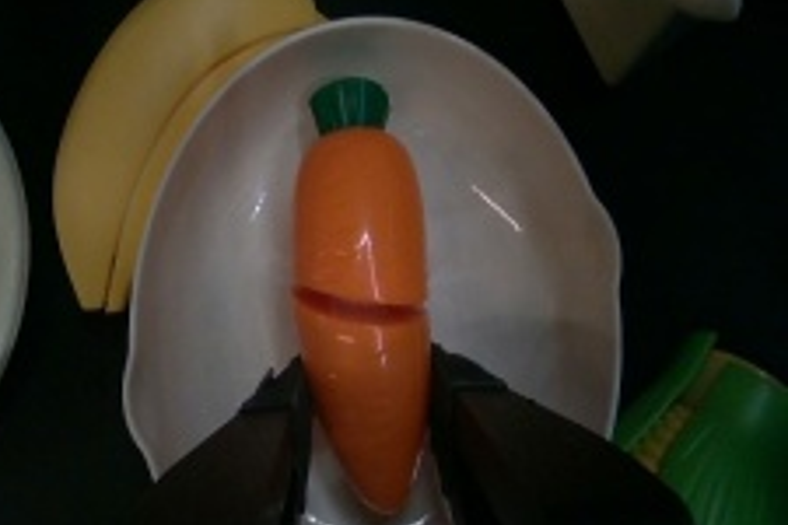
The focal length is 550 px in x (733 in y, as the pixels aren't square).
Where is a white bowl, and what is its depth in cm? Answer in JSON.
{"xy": [537, 250], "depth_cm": 14.9}
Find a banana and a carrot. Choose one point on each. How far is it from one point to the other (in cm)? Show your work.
Banana: at (145, 96), depth ≈ 14.3 cm
Carrot: at (358, 285), depth ≈ 12.6 cm
Offset across the image ≈ 6.7 cm
Depth offset = 14.3 − 12.6 = 1.7 cm
Distance = √(offset across the image² + depth offset²) = √(6.7² + 1.7²) = 6.9 cm
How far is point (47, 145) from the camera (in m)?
0.167
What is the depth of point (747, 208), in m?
0.162
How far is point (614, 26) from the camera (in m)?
0.151
